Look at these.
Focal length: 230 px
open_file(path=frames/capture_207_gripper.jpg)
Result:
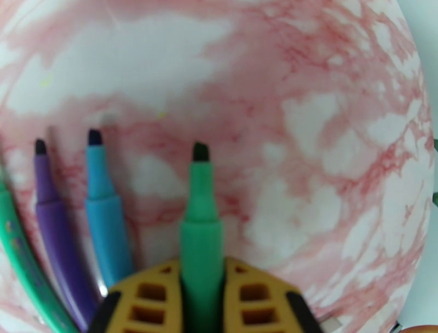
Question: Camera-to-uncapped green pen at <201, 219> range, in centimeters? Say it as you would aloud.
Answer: Seven centimetres.

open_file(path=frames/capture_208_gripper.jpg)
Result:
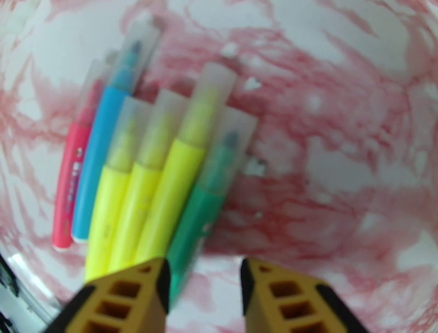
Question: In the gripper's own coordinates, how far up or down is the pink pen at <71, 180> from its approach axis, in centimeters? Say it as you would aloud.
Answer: Up: two centimetres.

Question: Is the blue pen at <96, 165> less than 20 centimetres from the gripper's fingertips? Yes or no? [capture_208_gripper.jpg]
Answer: Yes.

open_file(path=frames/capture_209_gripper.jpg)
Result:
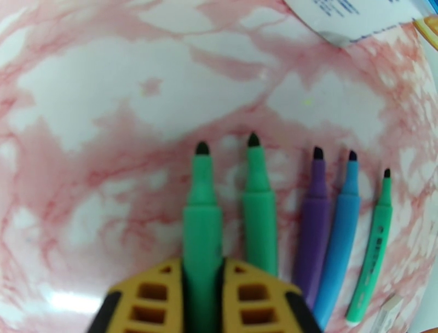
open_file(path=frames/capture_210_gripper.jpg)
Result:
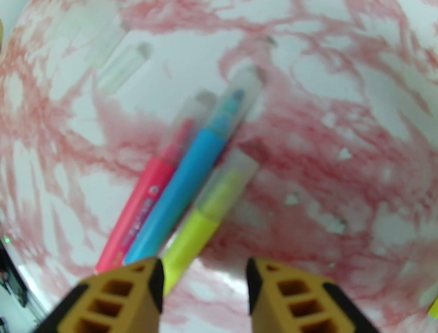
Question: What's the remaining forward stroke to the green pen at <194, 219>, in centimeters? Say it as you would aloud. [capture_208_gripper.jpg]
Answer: Two centimetres.

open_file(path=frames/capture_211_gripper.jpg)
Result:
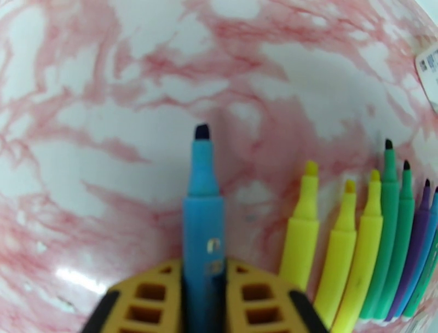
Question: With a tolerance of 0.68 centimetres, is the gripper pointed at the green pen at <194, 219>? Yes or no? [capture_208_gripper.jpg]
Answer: No.

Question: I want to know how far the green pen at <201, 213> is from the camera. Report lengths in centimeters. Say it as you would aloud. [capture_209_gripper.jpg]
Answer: Eight centimetres.

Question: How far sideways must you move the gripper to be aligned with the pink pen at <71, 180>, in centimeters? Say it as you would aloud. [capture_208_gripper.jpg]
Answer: Left: eight centimetres.

